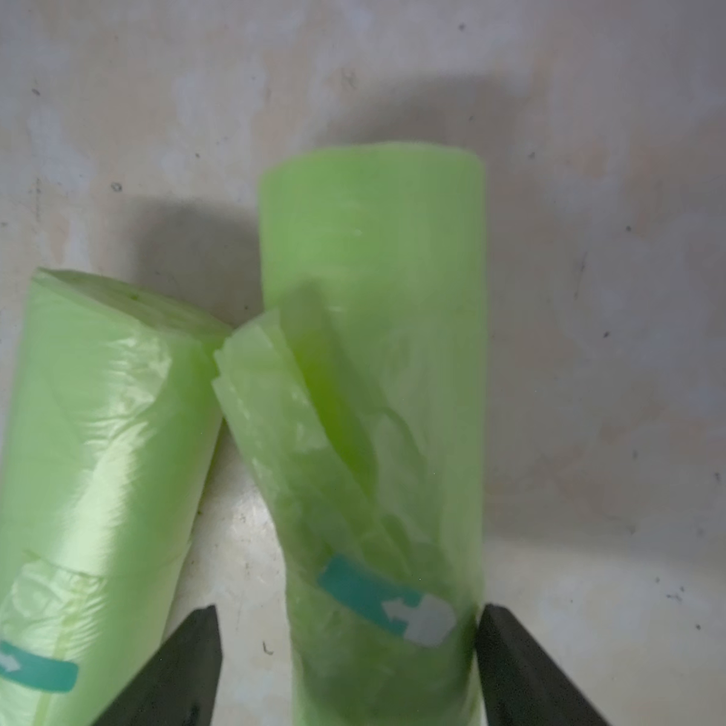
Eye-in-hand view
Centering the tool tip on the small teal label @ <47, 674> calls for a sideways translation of 8.0 cm to the left.
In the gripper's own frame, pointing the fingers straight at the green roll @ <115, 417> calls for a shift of 5.4 cm to the left and 4.1 cm up.
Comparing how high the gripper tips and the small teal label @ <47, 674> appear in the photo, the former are higher.
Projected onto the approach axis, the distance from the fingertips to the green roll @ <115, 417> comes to 1.6 cm.
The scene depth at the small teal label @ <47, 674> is 10.6 cm.
